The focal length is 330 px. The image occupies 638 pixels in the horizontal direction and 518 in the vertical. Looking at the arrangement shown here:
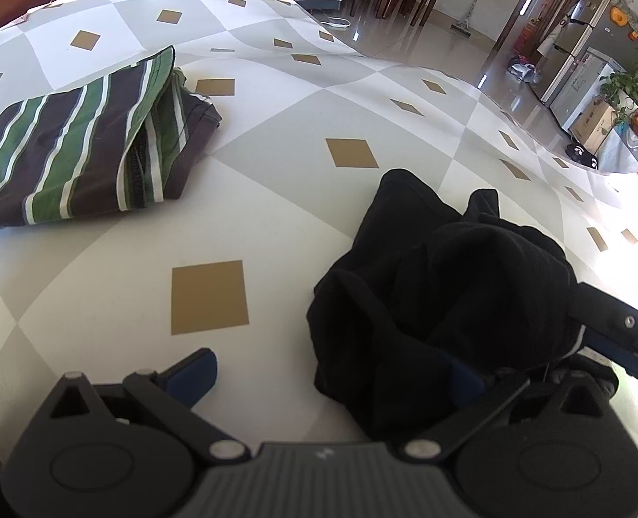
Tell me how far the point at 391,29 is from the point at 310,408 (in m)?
2.607

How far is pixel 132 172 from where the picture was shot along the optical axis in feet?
0.571

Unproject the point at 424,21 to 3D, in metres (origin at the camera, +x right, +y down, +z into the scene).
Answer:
(0.968, -2.250, 2.402)

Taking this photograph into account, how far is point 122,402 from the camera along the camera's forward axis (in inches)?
3.03

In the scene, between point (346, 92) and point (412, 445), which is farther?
point (346, 92)

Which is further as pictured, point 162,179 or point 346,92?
point 346,92

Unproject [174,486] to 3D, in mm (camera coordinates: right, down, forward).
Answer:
(-26, 40, 45)

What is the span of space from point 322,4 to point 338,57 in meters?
1.590

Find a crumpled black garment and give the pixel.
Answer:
(441,288)

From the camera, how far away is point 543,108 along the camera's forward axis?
2.070 m

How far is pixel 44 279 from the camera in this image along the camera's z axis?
0.151 meters

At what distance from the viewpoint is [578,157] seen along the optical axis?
4.663 ft

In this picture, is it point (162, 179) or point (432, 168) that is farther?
point (432, 168)

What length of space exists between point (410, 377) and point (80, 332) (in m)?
0.168

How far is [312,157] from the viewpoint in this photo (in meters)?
0.275

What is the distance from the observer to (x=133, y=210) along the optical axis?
0.196 meters

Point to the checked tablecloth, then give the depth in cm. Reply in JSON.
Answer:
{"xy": [272, 217], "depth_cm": 22.4}

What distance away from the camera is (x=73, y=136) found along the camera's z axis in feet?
0.666

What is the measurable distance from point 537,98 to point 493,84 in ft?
2.121
